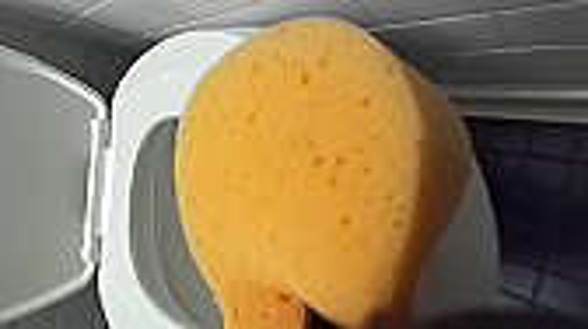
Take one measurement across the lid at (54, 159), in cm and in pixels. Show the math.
Real size ≈ 31.2 cm
Edge pixels: (54, 71), (54, 299)
Size in the image = 299 − 71 = 228 px
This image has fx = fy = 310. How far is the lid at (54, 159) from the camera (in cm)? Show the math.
Distance = focal length × real size / size in the image = 310 × 31.2 / 228 = 42.4 cm
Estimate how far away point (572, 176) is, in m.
0.423
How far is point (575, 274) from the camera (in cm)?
41.0
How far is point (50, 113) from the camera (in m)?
0.414
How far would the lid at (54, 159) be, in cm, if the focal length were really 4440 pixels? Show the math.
Distance = focal length × real size / size in the image = 4440 × 31.2 / 228 = 607.6 cm
